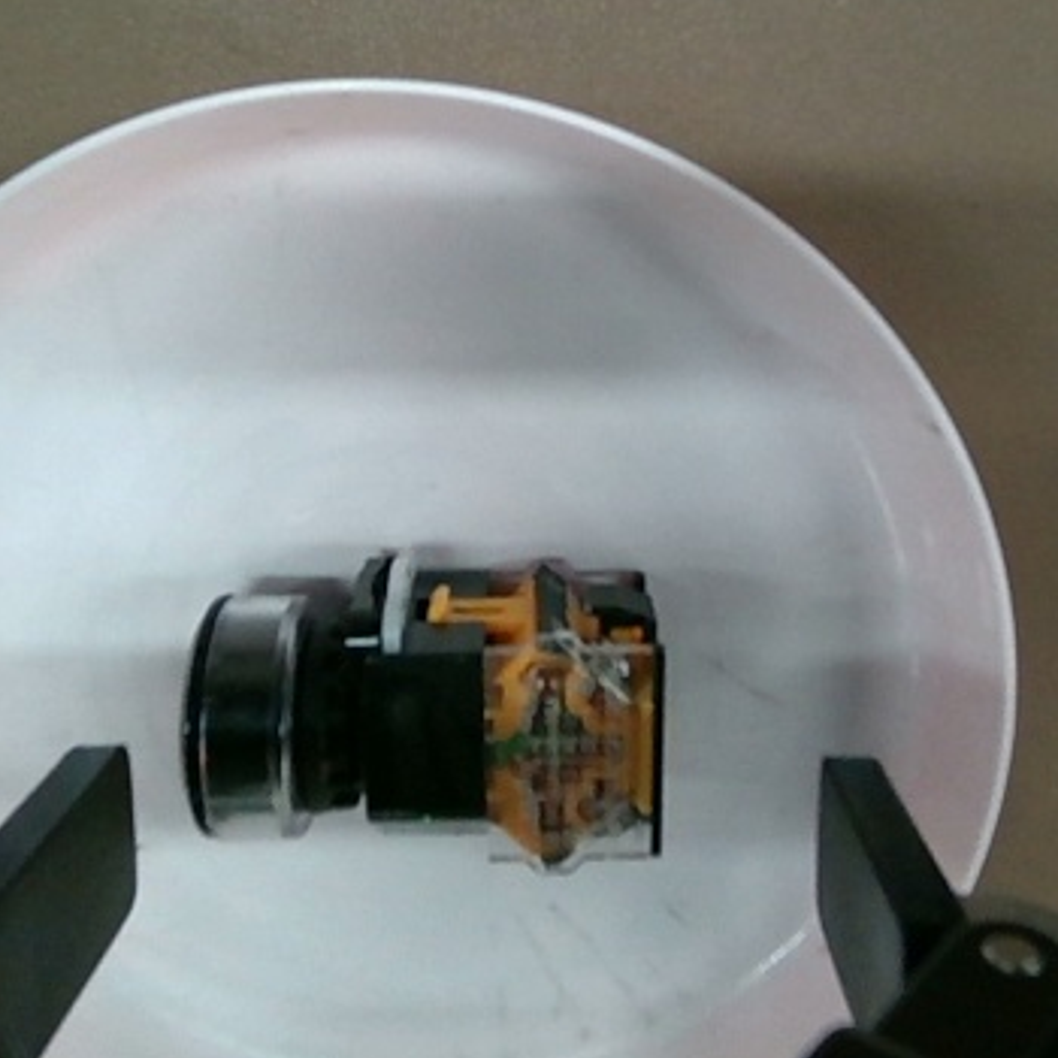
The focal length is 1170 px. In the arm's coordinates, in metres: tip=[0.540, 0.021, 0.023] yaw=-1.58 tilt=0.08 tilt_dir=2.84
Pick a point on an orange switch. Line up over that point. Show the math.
Orange switch: at (436, 714)
Spot straight below the gripper: (486, 784)
Offset right in the image ≈ -0.007 m
Offset up in the image ≈ 0.012 m
Image right, in the arm's axes = (cos(yaw), sin(yaw)) = (cos(-1.58), sin(-1.58)) = (-0.009, -1.000)
Image up, in the arm's axes = (-sin(yaw), cos(yaw)) = (1.000, -0.009)
Move = offset right · image right + offset up · image up = -0.007 · (-0.009, -1.000) + 0.012 · (1.000, -0.009) = (0.012, 0.007) m
Goal = tip + move = (0.540, 0.021) + (0.012, 0.007) = (0.552, 0.028) m
Distance to move = √(0.012² + 0.007²) = 0.014 m
Lined up before the move (within 0.02 m)? 0.014 < 0.02, so yes
